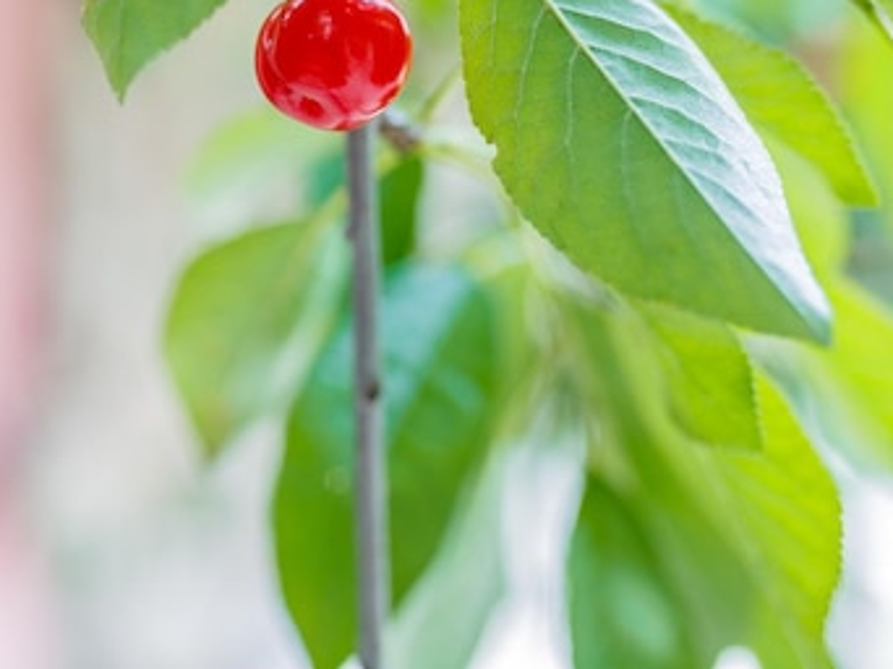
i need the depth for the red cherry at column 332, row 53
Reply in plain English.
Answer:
Along the camera's viewing axis, the red cherry at column 332, row 53 is 0.30 m out.
